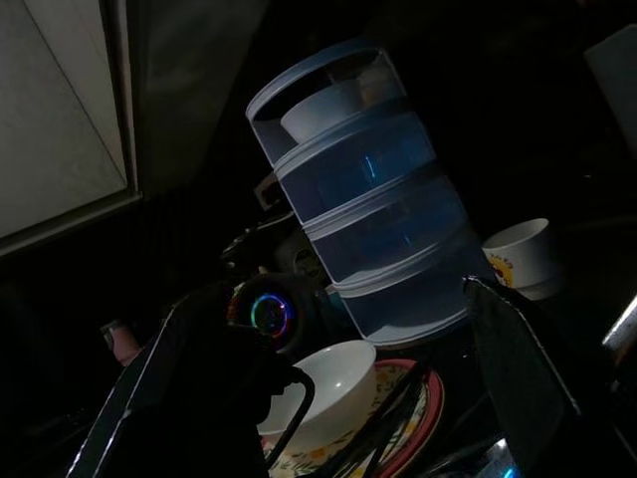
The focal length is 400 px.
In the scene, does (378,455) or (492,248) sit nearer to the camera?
(378,455)

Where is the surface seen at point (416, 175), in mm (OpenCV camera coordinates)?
(135, -74, 544)

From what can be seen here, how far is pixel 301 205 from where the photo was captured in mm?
623

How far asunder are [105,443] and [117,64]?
843 mm

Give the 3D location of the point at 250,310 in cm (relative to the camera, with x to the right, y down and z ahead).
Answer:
(-12.0, 14.3, 72.6)

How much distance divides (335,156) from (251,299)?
31.2cm

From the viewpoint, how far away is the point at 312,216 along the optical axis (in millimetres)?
615

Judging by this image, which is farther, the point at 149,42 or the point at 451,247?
the point at 149,42

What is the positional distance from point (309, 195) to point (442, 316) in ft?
0.84

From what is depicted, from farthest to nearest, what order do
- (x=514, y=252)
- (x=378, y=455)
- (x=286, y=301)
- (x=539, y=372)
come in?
(x=286, y=301) > (x=514, y=252) > (x=378, y=455) > (x=539, y=372)

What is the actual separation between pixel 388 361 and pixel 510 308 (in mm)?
422

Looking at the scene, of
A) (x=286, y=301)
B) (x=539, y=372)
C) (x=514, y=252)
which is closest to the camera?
(x=539, y=372)

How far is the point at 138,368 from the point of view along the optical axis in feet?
0.23

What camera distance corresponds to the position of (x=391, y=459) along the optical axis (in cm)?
32.9

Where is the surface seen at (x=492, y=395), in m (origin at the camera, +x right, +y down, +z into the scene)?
(0.040, 0.038, 0.092)

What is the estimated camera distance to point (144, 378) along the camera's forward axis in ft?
0.22

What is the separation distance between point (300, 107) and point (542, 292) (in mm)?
415

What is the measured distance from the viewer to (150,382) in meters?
0.07

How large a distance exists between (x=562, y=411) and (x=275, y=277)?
0.71 meters

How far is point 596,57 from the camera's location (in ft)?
1.03

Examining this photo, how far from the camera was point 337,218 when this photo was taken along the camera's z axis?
562 millimetres

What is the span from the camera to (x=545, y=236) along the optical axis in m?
0.47

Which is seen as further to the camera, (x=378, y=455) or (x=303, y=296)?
(x=303, y=296)
